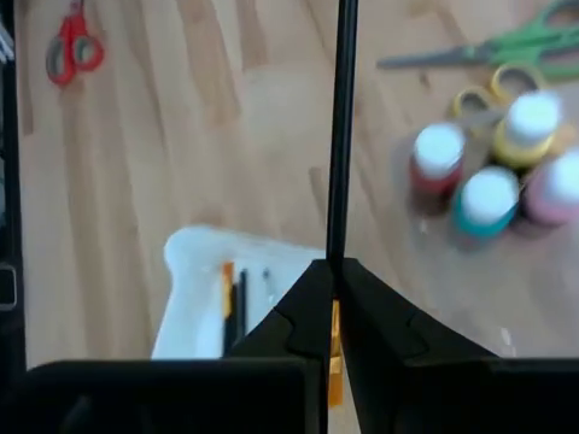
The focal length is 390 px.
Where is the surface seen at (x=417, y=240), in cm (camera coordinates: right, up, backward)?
(10.5, -1.9, -31.9)

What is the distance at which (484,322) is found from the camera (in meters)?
0.290

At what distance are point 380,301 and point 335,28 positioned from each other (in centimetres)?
37.7

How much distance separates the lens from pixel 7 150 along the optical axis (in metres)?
0.471

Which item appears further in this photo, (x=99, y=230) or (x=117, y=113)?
(x=117, y=113)

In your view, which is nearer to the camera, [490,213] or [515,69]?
[490,213]

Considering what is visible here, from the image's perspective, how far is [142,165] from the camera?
415mm

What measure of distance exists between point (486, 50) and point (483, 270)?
0.193 metres

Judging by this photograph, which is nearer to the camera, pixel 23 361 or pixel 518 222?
pixel 518 222

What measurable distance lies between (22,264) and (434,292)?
1.355 feet

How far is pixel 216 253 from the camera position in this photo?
327 millimetres

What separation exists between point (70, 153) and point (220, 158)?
18.5cm

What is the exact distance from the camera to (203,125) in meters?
0.407

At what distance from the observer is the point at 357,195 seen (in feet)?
1.125

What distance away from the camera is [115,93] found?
452 millimetres

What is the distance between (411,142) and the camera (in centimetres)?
34.1

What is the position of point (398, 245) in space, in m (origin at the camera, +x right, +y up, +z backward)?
(0.090, -0.023, -0.322)
